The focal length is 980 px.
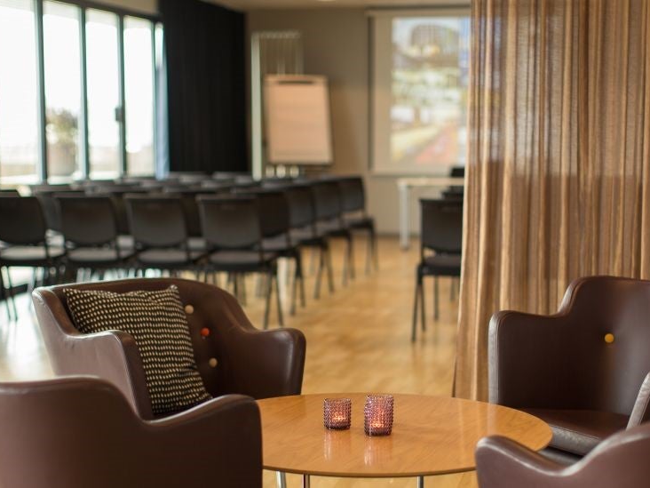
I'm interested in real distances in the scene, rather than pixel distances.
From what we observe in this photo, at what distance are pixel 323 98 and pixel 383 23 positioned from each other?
4.21 feet

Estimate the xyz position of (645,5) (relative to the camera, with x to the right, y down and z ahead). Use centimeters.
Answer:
(130, -97, 402)

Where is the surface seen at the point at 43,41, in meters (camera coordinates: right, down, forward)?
(-2.75, -1.98, 9.55)

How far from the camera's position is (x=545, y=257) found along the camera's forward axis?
14.0 feet

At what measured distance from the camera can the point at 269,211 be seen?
6927mm

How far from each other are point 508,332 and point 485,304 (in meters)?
1.03

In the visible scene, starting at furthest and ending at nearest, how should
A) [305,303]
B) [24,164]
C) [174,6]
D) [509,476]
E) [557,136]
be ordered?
[174,6]
[24,164]
[305,303]
[557,136]
[509,476]

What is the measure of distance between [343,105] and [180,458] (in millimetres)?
11734

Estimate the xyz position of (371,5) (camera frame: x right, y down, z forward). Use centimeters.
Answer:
(63, -321, 1324)

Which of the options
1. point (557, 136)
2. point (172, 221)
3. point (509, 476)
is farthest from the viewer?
point (172, 221)

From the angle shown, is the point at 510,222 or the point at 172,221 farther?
the point at 172,221

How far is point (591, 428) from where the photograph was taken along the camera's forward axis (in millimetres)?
3051

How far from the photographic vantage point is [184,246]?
6.91m

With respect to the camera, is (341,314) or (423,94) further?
(423,94)

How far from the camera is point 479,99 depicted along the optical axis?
427 cm

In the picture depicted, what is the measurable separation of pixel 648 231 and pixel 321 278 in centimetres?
518

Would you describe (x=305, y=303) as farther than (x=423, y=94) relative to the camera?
No

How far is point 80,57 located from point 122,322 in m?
7.71

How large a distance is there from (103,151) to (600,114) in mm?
7747

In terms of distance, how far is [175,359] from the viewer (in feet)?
10.5

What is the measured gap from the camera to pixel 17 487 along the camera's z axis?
2036 millimetres

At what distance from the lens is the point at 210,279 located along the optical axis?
29.2 feet

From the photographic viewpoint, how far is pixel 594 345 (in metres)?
3.42
